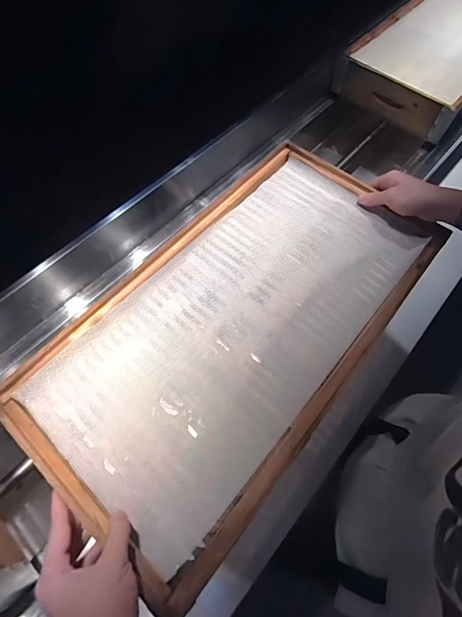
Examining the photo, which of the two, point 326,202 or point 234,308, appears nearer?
point 234,308

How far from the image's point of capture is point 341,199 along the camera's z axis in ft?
1.810

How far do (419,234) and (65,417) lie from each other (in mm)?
538

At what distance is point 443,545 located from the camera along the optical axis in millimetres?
285

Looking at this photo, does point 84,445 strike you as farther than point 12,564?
No

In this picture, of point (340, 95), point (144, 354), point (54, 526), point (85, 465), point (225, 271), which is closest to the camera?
point (54, 526)

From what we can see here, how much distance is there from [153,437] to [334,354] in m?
0.238

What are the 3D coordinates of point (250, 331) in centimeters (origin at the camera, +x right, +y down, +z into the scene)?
(2.6, 2.9, 47.1)

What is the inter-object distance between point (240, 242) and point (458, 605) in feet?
1.425

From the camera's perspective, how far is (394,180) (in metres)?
0.488

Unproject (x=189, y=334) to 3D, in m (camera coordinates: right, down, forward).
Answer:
(-0.053, 0.033, 0.473)

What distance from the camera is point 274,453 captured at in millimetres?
397

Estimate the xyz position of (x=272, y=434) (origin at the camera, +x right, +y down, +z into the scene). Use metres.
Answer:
(0.049, 0.143, 0.420)

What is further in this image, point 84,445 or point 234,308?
point 234,308

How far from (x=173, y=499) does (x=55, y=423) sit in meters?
0.160

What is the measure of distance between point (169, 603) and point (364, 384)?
0.493 metres

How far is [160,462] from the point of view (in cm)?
41.0

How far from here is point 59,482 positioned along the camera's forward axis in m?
0.389

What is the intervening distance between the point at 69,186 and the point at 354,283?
1.494 ft

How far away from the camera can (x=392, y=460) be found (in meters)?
0.474

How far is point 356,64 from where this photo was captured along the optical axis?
79.1 centimetres

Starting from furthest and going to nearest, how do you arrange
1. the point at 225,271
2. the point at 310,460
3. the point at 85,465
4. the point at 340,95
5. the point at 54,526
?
the point at 340,95
the point at 310,460
the point at 225,271
the point at 85,465
the point at 54,526

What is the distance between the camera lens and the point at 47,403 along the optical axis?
43.7cm
